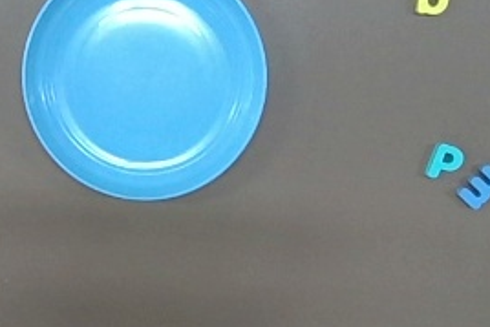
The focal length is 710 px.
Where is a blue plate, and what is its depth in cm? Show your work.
Pixel: (143, 61)
Edges: (22, 77), (266, 77)
Span in the image = 266 − 22 = 244 px
Physical span ≈ 19.6 cm
Distance from the camera = focal length × physical span / span in the image = 710 × 19.6 / 244 = 57.0 cm
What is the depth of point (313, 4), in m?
0.581
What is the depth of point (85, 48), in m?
0.580
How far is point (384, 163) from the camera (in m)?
0.610
